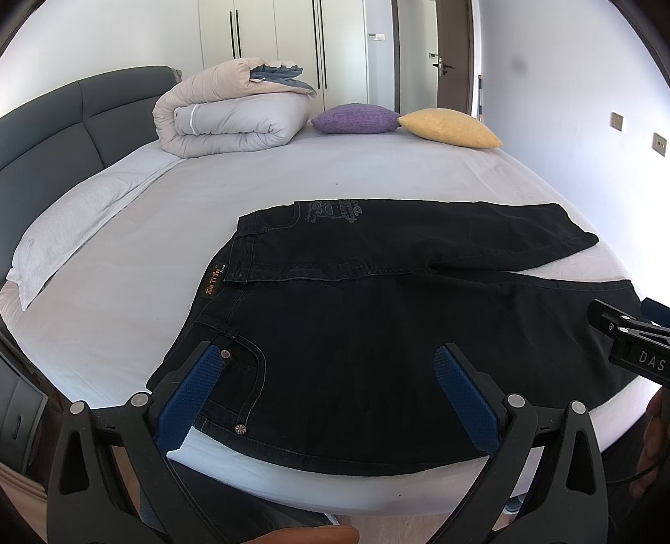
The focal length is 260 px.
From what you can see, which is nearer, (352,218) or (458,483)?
(458,483)

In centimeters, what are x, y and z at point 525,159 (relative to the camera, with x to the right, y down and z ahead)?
(175.7, -104.2, 178.9)

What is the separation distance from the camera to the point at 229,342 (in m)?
0.24

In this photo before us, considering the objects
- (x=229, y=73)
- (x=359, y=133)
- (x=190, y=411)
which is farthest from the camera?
(x=359, y=133)

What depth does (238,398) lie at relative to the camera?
0.648ft

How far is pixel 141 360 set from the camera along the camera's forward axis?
10.59 inches

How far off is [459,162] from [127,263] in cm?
97.3

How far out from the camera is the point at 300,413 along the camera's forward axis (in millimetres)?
189

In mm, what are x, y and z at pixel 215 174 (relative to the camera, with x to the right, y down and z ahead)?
(-398, -328, 776)

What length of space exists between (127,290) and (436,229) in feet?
1.81

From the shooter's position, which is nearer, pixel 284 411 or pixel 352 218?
pixel 284 411

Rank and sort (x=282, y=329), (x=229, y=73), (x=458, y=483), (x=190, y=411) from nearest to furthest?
(x=190, y=411)
(x=458, y=483)
(x=282, y=329)
(x=229, y=73)

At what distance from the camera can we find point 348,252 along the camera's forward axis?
340 millimetres

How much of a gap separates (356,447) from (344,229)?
11.34 inches

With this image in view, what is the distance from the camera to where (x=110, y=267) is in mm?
431

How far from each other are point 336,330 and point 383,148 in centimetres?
79.4

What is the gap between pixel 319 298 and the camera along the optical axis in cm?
28.1

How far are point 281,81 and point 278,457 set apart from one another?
1266 millimetres

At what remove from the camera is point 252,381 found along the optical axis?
0.21 metres

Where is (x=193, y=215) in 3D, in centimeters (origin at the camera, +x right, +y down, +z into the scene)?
(-34.0, -13.8, 56.2)

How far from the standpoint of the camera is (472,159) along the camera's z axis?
2.527ft

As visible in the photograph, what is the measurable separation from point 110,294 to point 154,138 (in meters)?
1.35

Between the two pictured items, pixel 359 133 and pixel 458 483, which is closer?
pixel 458 483
